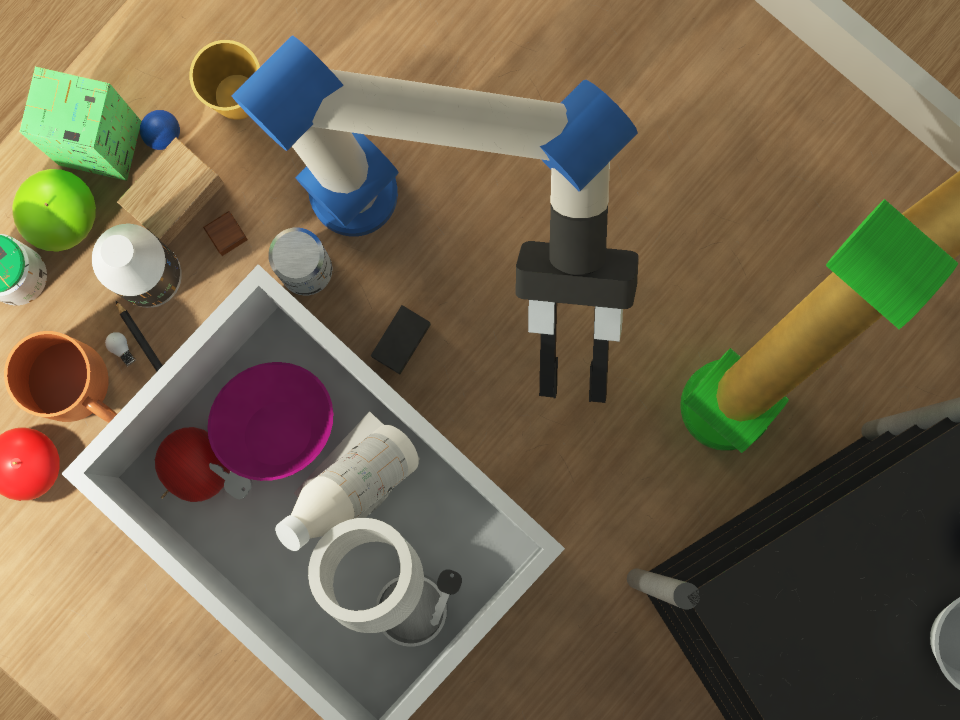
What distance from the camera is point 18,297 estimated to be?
7.779ft

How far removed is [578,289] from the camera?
7.233ft

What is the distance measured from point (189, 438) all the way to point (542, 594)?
38.2cm

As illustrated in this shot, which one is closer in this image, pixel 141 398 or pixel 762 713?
pixel 762 713

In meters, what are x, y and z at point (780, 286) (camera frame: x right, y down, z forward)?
(0.301, -0.074, 2.433)

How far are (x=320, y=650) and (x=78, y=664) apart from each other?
240mm

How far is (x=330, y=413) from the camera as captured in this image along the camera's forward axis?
7.654 ft

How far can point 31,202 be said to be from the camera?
2366 mm

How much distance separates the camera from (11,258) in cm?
231.1

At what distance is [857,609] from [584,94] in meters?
0.541

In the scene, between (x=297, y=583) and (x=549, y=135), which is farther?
(x=297, y=583)

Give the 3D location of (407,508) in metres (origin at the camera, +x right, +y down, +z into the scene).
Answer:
(-0.072, 0.147, 2.415)

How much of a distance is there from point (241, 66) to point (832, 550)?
880 millimetres

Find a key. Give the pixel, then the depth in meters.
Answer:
(446, 589), 2.330 meters

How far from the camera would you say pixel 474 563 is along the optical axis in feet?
7.912

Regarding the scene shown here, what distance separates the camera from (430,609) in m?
2.405

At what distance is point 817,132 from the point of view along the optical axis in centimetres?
244.4

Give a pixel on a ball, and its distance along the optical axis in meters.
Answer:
(159, 129), 2.404 meters

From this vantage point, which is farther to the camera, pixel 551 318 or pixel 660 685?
pixel 660 685
